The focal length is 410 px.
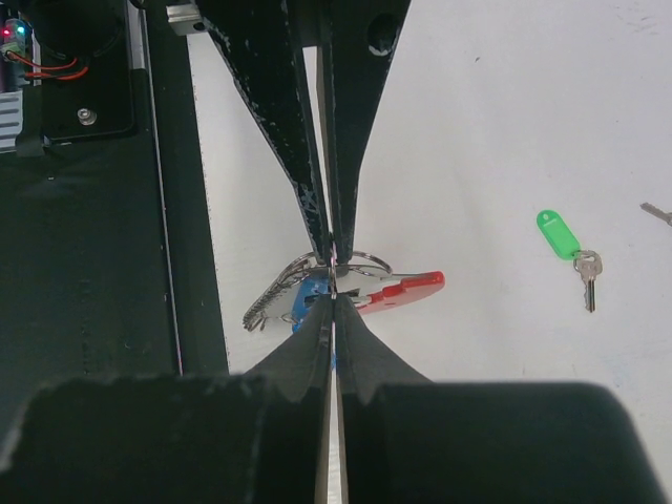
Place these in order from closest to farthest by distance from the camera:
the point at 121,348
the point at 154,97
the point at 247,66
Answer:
the point at 247,66, the point at 121,348, the point at 154,97

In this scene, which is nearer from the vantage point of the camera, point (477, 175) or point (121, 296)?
point (121, 296)

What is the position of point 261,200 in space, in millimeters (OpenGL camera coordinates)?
(-62, 47, -337)

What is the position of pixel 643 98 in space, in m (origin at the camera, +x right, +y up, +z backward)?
(0.306, 0.159, -0.405)

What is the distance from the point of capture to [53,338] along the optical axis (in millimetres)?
289

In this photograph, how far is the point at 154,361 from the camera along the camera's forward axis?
0.29 m

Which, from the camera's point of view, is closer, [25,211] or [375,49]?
[375,49]

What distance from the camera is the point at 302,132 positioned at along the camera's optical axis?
0.363ft

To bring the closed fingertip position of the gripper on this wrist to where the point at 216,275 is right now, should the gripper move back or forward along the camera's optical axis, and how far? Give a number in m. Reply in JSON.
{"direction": "forward", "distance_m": 0.168}

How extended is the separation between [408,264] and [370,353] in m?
0.25

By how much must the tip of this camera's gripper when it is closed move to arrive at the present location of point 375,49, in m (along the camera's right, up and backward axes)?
(0.011, 0.067, 0.052)

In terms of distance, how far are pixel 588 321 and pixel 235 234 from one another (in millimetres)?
299

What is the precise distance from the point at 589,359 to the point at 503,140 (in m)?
0.20

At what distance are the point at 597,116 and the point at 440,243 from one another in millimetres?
215

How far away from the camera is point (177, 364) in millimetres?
298

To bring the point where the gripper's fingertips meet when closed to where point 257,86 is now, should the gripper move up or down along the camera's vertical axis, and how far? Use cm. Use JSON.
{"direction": "up", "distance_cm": 5.9}

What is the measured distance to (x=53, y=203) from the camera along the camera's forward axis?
0.31 meters

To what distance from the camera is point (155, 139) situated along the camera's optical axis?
1.118 feet

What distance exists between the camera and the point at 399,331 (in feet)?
1.05

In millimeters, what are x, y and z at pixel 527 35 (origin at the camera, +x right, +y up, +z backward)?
(193, 225, -411)

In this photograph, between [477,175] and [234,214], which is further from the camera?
[477,175]

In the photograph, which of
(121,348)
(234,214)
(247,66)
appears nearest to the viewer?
(247,66)

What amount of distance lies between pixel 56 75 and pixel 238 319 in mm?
256

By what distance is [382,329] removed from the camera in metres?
0.32

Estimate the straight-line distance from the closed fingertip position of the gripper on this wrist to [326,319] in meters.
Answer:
0.03

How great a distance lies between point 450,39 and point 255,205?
0.26 meters

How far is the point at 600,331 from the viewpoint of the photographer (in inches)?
13.28
